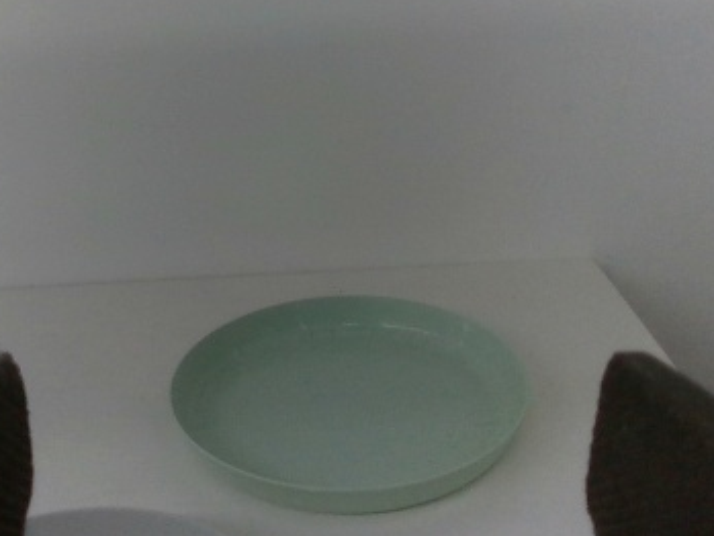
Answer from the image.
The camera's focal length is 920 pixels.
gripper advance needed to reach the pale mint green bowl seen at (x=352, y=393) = 32.7 cm
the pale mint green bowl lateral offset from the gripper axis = 4.0 cm to the right
